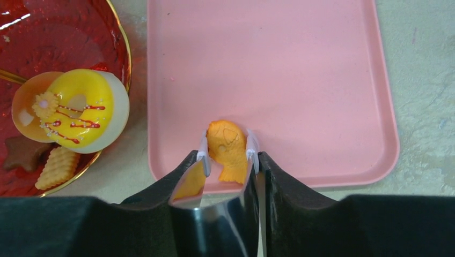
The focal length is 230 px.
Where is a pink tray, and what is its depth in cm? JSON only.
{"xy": [269, 64], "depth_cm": 22.6}
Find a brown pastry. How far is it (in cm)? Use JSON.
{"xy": [26, 149], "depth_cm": 22.5}
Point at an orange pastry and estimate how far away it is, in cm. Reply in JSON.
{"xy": [226, 138], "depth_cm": 18.0}
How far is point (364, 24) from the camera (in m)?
0.222
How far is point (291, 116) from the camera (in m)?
0.217
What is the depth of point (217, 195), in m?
0.211
